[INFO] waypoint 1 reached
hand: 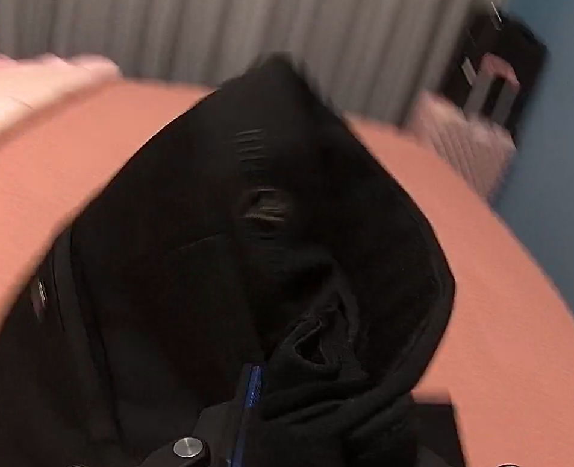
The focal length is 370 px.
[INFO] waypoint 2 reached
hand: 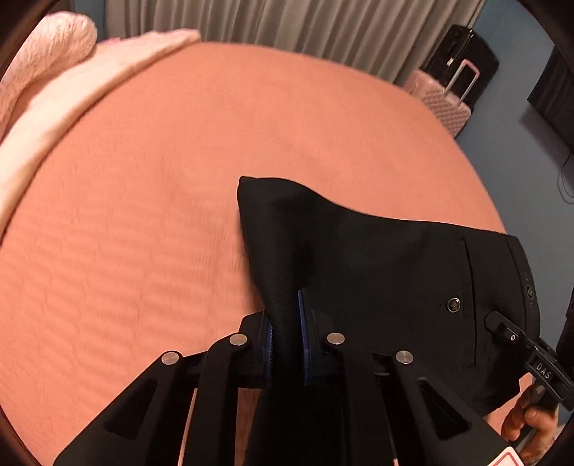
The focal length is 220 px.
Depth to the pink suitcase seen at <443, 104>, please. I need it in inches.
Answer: approx. 35.2 in
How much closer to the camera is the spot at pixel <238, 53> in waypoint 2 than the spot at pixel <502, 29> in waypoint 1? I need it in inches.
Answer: 25.6 in
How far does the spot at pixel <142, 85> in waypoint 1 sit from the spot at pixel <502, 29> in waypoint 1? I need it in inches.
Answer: approx. 54.2 in
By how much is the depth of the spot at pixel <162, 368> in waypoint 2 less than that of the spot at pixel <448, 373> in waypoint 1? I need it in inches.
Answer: 12.0 in
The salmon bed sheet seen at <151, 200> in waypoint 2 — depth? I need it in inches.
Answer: approx. 7.6 in
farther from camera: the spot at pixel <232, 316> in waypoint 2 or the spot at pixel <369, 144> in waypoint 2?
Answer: the spot at pixel <369, 144> in waypoint 2
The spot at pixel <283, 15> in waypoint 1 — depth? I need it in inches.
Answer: approx. 55.5 in
